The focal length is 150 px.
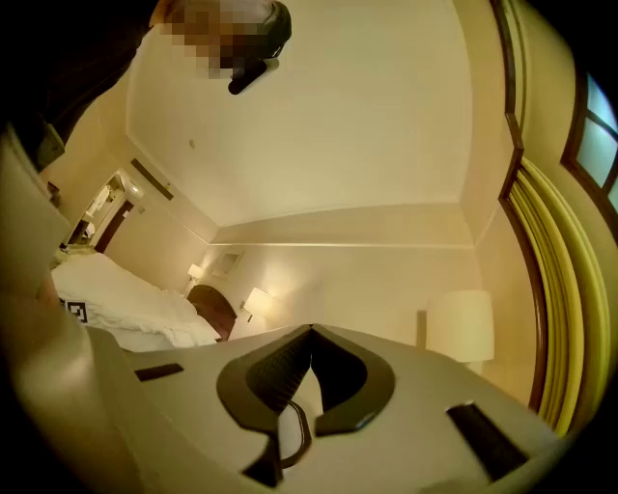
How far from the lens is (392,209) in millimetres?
1603

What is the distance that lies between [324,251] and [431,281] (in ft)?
3.688

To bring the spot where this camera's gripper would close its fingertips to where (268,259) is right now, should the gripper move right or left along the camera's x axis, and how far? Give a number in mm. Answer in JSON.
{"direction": "left", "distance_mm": 606}

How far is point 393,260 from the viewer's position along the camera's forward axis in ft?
4.182

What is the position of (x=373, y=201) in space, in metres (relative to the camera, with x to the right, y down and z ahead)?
(0.770, -0.568, 1.677)

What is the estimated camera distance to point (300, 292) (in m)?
1.516

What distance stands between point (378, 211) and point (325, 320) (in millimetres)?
1383

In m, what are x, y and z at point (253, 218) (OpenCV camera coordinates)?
(-1.186, -0.591, 2.868)

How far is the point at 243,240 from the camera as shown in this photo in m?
2.721

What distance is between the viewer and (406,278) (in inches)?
44.39

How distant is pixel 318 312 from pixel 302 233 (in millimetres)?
1112

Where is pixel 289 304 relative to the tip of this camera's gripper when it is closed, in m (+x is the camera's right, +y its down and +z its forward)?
(-0.225, 0.562, 1.385)

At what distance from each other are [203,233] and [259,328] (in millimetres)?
3410

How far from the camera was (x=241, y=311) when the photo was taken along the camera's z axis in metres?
1.715

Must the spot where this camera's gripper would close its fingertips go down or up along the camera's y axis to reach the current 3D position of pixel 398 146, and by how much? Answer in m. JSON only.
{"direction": "up", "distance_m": 0.987}

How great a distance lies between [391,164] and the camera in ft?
4.063

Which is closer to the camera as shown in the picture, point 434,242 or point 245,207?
point 434,242

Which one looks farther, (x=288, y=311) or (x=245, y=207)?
(x=245, y=207)

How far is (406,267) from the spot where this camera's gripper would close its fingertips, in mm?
1384

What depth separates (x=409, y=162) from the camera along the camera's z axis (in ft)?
3.749

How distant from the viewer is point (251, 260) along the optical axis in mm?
2237

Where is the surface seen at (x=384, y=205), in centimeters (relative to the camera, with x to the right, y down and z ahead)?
(91.3, -52.0, 165.2)

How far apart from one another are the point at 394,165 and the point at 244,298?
238.0 cm

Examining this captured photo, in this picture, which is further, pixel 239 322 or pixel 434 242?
pixel 239 322

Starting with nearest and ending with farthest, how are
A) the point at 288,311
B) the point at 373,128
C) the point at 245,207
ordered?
the point at 373,128
the point at 288,311
the point at 245,207

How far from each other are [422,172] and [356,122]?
80.8cm

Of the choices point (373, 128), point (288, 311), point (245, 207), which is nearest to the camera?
point (373, 128)
